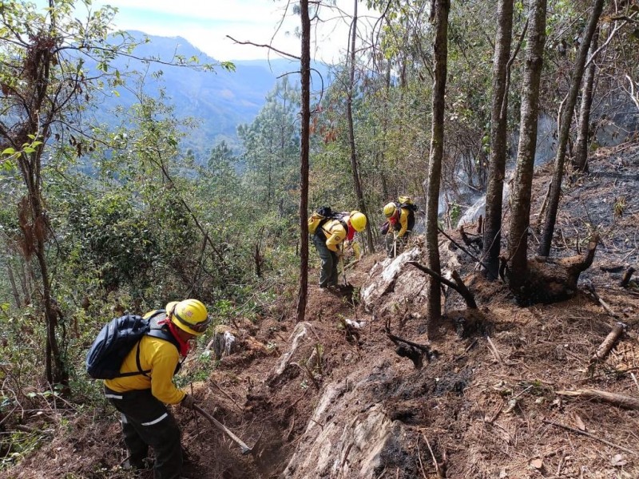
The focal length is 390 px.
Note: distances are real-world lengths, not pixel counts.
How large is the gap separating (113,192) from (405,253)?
756 cm

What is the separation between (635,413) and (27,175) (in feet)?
25.1

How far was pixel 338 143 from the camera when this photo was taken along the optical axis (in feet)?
54.2

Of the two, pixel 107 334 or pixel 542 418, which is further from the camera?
pixel 107 334

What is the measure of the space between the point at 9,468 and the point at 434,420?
5.27 m

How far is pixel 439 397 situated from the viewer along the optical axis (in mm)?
3250

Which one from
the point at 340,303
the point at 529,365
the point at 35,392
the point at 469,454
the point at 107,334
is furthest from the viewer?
the point at 340,303

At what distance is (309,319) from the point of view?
7707mm

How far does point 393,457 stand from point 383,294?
4.19 meters

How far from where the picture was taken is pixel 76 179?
9445mm

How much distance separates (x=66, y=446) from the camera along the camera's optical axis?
197 inches

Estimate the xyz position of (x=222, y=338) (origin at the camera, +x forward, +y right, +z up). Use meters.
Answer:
(7.18, -1.78, -1.81)

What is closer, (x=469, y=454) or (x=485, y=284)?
(x=469, y=454)

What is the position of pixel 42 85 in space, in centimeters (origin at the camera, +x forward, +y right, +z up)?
(566, -401, 224)

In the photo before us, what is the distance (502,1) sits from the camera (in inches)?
159

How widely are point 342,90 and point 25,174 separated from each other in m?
5.14

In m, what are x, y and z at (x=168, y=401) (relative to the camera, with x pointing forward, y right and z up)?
(4.12, -1.59, -1.71)

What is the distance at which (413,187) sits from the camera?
16172 millimetres

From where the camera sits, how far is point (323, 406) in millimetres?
4449

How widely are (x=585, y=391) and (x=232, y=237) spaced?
13549 millimetres

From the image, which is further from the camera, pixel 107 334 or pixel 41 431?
pixel 41 431

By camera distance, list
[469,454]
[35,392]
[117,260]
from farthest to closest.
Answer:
1. [117,260]
2. [35,392]
3. [469,454]

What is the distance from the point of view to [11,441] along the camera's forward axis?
5539 mm
